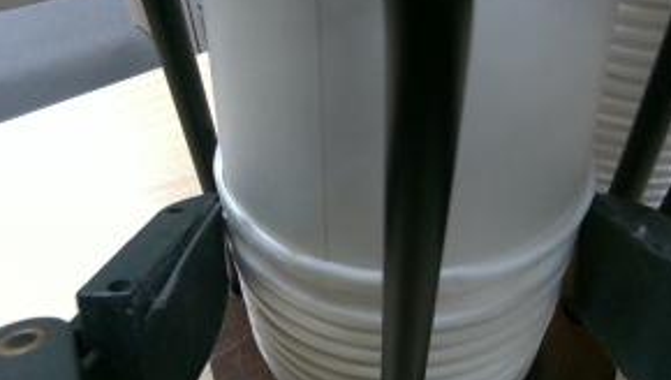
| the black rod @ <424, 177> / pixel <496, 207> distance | 2.7 cm |
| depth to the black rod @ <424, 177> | 4.0 cm |
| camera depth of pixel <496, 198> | 6.2 cm |
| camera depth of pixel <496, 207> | 6.3 cm |
